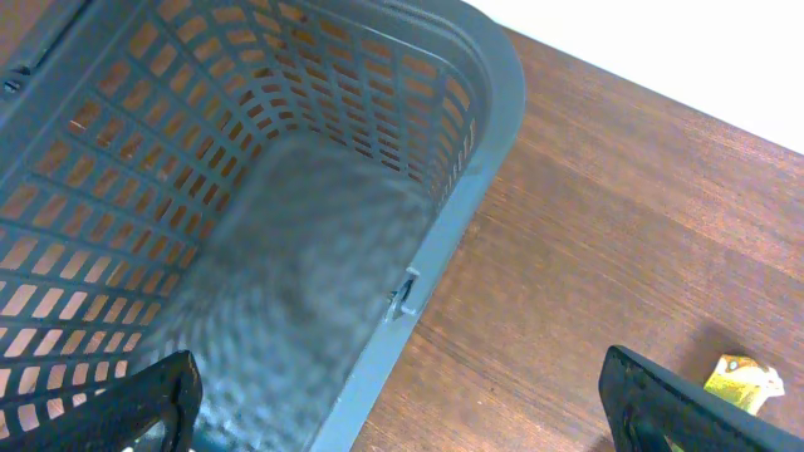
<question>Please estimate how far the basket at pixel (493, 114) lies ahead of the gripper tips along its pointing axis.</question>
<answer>Around 13.5 cm to go.</answer>
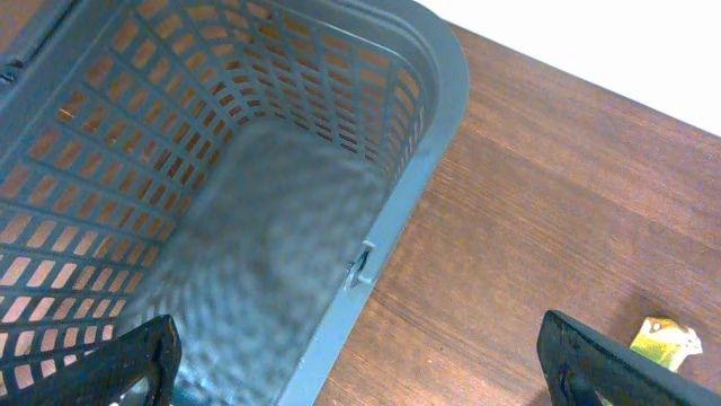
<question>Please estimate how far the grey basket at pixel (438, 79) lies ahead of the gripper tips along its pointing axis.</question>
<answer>Around 15.9 cm to go.</answer>
